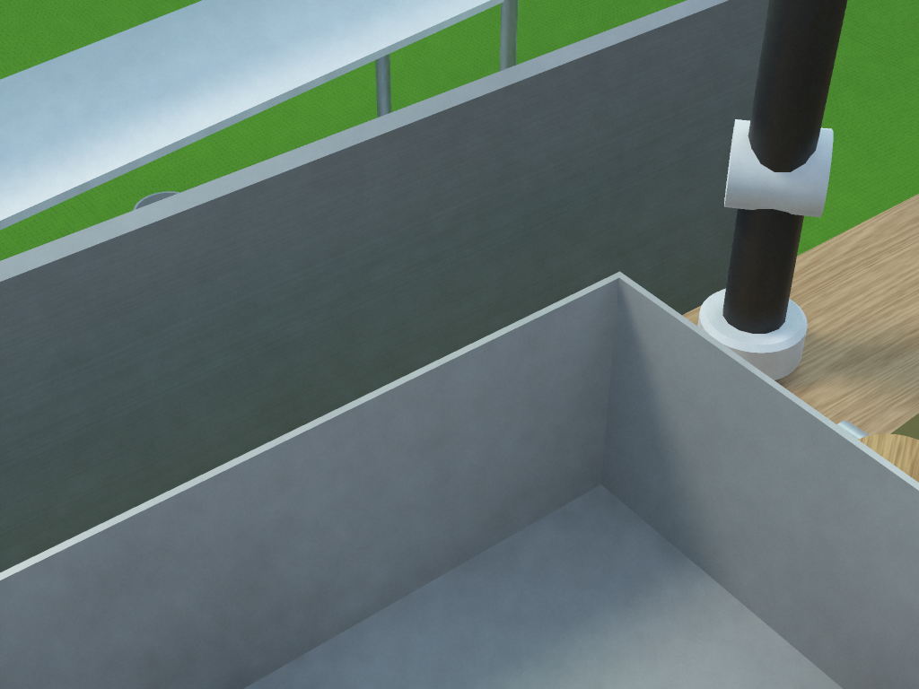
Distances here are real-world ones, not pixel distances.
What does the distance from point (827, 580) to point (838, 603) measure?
0.045ft

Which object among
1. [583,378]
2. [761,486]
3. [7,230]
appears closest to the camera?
[761,486]

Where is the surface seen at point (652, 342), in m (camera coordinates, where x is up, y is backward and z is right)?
(0.001, -0.865, 0.111)

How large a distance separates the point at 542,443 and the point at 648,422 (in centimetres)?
6.5

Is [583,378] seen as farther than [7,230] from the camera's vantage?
No

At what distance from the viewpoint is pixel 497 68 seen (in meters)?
2.848

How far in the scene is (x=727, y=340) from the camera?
1.042 metres

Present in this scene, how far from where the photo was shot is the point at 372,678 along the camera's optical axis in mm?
852

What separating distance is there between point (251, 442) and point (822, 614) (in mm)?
467

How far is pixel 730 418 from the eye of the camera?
0.833 metres

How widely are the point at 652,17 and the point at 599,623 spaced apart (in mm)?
520

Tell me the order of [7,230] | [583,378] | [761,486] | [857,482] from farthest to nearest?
[7,230]
[583,378]
[761,486]
[857,482]

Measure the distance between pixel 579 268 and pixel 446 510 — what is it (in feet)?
1.417

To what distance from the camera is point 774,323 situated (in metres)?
1.043

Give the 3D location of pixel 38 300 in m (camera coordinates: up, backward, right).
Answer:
(0.027, -0.937, -0.262)

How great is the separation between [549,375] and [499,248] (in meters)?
0.328

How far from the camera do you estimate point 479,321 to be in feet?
4.002

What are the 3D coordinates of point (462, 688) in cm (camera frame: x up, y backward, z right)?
(-19.4, -84.7, 0.2)

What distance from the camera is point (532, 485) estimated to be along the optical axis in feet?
3.029

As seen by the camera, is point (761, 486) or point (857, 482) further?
point (761, 486)

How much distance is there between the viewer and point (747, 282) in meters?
1.021

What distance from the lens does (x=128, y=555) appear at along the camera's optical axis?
0.732 m
